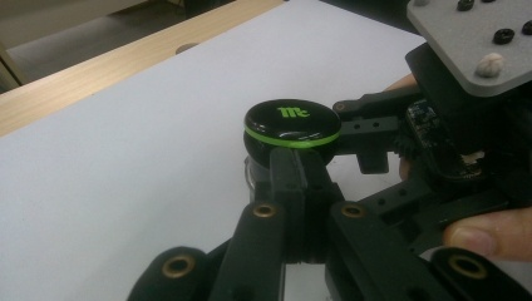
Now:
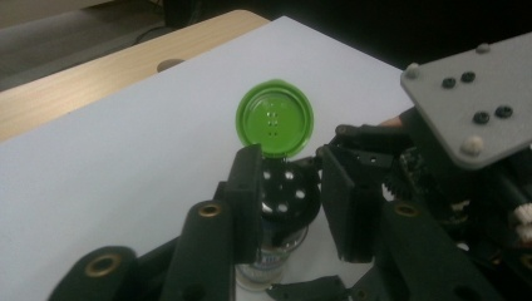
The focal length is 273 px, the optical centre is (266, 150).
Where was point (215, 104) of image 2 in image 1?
[230, 81]
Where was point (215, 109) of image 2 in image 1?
[230, 85]
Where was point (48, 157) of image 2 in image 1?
[73, 134]
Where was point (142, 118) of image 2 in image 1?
[159, 96]
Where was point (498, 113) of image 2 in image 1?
on the gripper
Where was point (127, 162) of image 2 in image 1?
[145, 136]
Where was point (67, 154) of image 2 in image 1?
[90, 131]
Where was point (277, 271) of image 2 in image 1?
hidden
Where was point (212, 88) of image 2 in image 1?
[228, 66]
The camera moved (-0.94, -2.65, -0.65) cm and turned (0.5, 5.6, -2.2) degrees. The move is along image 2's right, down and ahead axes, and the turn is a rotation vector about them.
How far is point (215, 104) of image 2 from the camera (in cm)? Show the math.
In image 1: (230, 81)
Lens distortion: small
Corrected for the turn = (230, 81) rotated by (-0.5, -5.6, 2.2) degrees = (205, 80)
Disparity in y = 80 - 104 = -24 px
Pixels from centre = 80 - 150 = -70 px
Depth = (focal length × move down - pixels from centre × move ahead) / disparity = (273 × (-2.65) - (-70) × (-0.65)) / (-24) = (-723.45 - 45.5) / (-24) = -768.95 / (-24) = 32.0 cm
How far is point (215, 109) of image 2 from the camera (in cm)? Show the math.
In image 1: (230, 85)
Lens distortion: small
Corrected for the turn = (230, 85) rotated by (-0.5, -5.6, 2.2) degrees = (205, 85)
Disparity in y = 85 - 109 = -24 px
Pixels from centre = 85 - 150 = -65 px
Depth = (focal length × move down - pixels from centre × move ahead) / disparity = (273 × (-2.65) - (-65) × (-0.65)) / (-24) = (-723.45 - 42.25) / (-24) = -765.7 / (-24) = 31.9 cm
